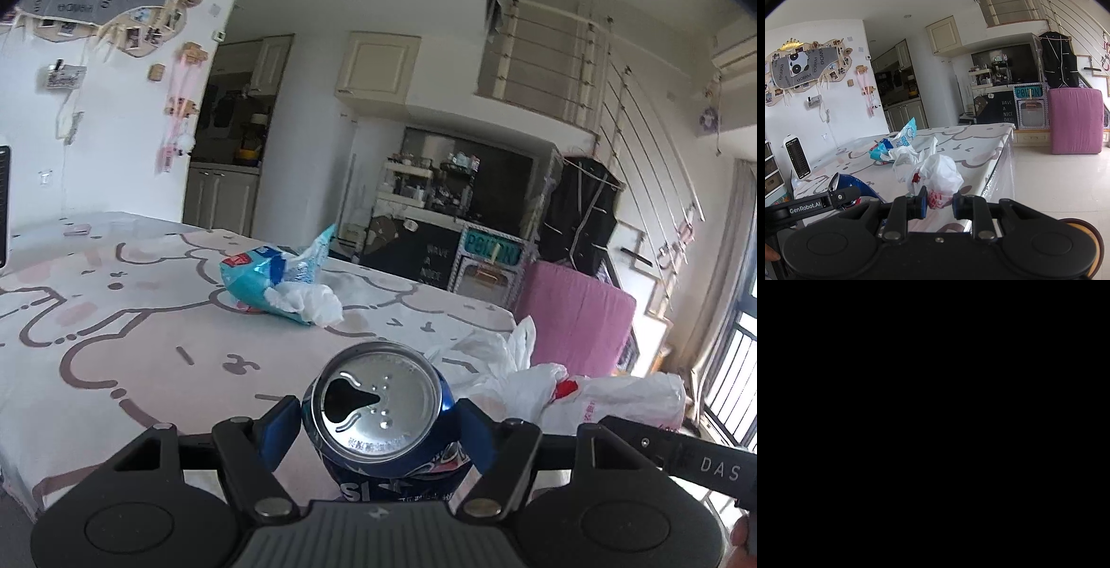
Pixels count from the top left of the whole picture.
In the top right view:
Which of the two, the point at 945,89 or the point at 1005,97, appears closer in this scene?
the point at 1005,97

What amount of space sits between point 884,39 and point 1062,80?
2518 millimetres

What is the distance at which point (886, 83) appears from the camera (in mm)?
3358

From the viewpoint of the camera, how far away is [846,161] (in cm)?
65.0

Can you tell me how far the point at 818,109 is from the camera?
0.97 metres

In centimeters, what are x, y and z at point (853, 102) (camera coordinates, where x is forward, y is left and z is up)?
(124.1, 78.1, 41.5)

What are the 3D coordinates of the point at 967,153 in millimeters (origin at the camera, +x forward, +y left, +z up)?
(433, -72, -11)

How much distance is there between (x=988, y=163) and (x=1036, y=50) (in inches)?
72.96

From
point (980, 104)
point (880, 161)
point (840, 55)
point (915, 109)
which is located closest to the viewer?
point (880, 161)

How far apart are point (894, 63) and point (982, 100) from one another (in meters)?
1.82

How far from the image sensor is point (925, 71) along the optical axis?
226.7 cm

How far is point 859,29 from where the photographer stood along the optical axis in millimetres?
1141

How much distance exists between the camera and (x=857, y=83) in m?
1.25

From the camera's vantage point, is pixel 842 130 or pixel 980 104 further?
pixel 980 104

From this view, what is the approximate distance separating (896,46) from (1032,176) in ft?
9.37

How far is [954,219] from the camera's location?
0.21m

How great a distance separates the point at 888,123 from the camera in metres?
3.21

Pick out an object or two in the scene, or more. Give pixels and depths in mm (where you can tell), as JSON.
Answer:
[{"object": "crumpled white plastic bag", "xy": [939, 174]}, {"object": "yellow liner", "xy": [1094, 264]}, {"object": "white heater", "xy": [797, 159]}, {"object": "pink covered block", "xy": [1076, 120], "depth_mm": 1283}]
